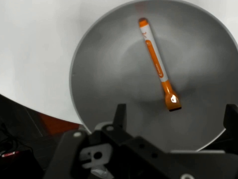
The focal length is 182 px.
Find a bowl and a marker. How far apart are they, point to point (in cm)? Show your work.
Bowl: at (99, 62), depth ≈ 20.1 cm
Marker: at (155, 57), depth ≈ 20.6 cm
Offset in the image plane ≈ 6.2 cm
Depth offset = 20.6 − 20.1 = 0.5 cm
Distance = √(offset in the image plane² + depth offset²) = √(6.2² + 0.5²) = 6.2 cm
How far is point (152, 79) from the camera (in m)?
0.229
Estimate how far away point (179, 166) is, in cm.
7.5
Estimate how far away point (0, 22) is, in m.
0.214
